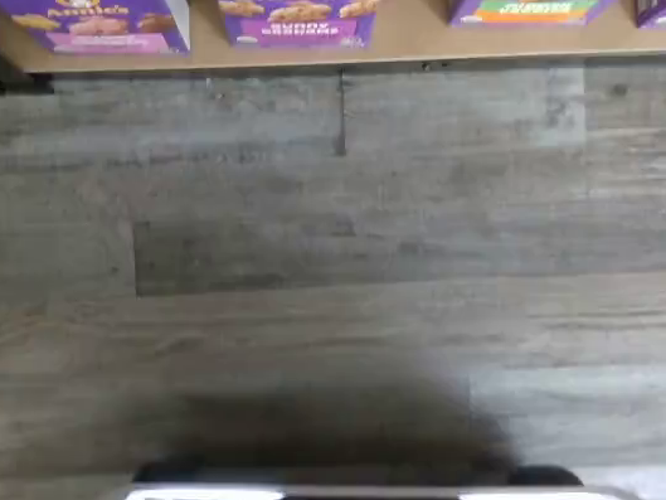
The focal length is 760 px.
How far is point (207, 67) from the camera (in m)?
0.778
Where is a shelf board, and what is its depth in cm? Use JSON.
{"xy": [411, 30], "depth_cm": 77.1}
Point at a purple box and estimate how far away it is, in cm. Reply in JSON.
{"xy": [112, 19], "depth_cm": 65.0}
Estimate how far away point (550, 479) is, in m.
0.725
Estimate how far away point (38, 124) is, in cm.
84.9
